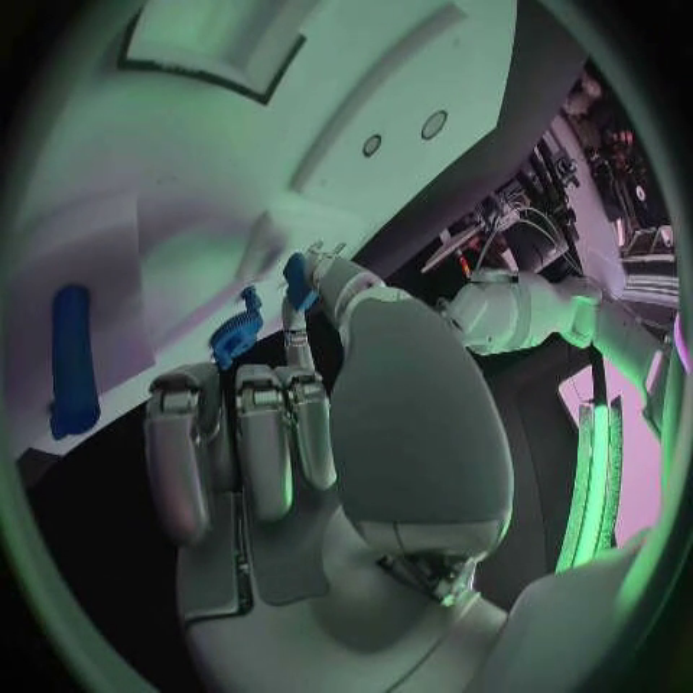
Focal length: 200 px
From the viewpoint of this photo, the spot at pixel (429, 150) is 114 mm away.
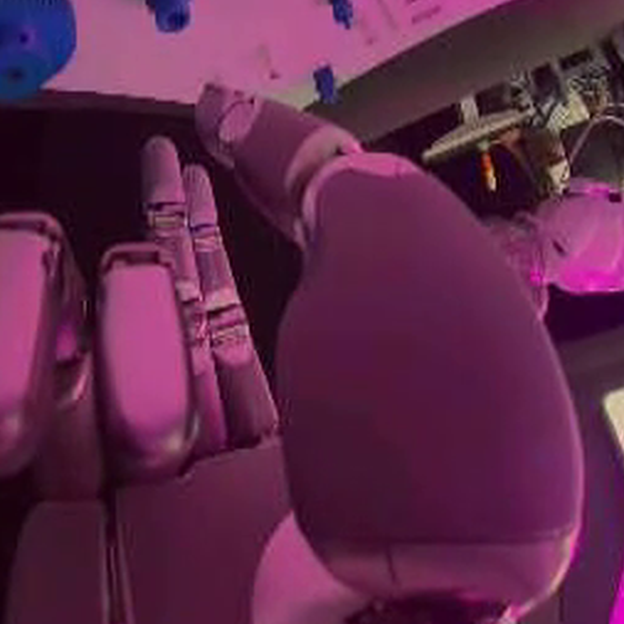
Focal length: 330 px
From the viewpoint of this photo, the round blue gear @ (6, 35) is 71 mm away.
